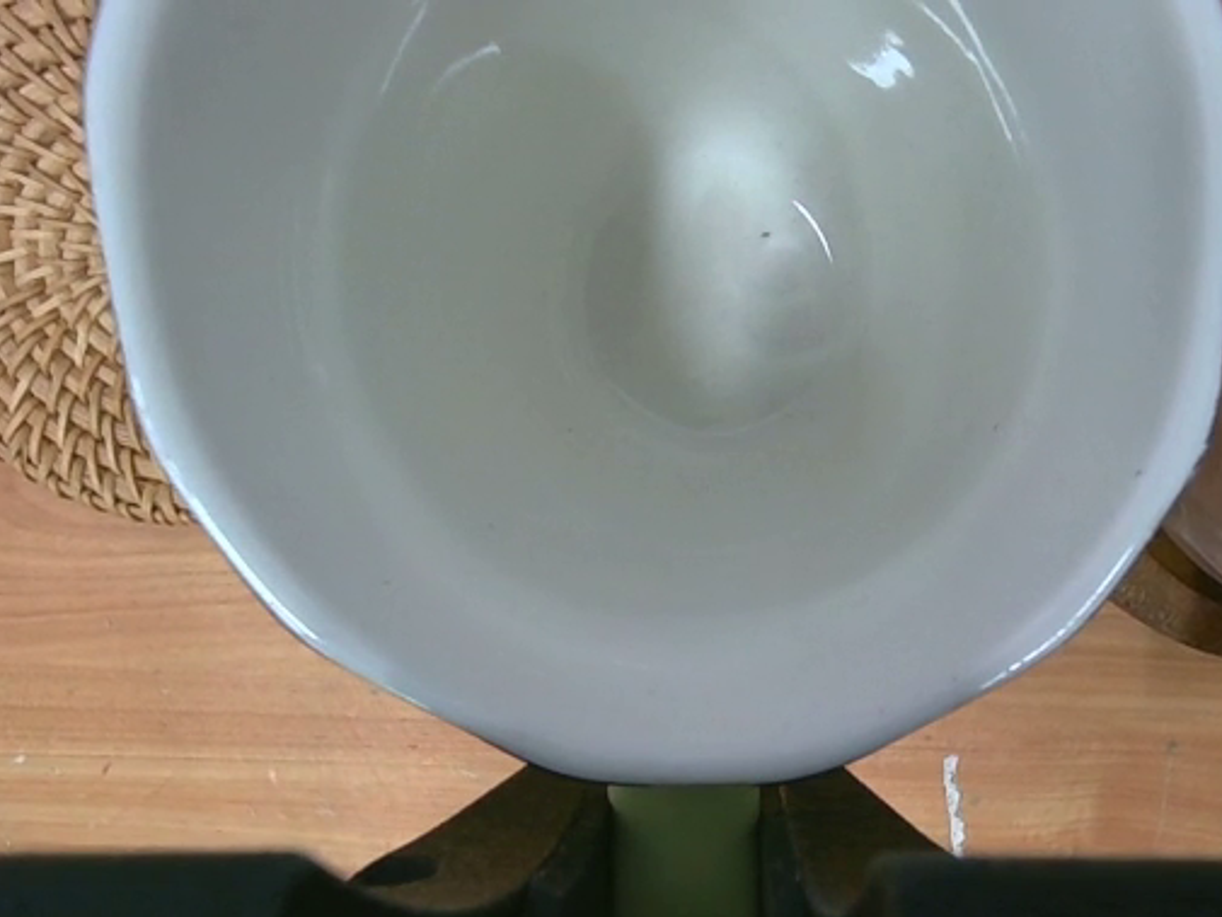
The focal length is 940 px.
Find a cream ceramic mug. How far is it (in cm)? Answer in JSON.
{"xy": [683, 385], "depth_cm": 11.0}
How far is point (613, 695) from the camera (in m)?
0.084
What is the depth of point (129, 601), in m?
0.191
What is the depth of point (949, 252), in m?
0.096
